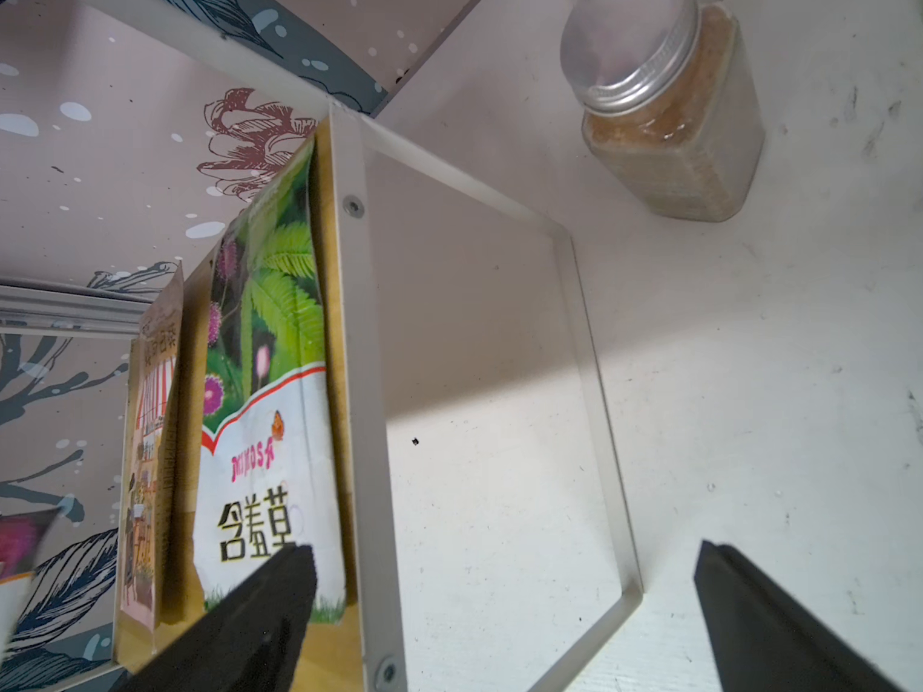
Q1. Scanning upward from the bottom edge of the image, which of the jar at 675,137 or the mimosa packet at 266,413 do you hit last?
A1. the jar

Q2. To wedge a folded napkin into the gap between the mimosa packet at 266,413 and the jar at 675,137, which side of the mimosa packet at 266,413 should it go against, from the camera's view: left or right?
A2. right

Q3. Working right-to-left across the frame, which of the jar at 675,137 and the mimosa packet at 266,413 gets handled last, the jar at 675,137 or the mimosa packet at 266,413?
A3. the mimosa packet

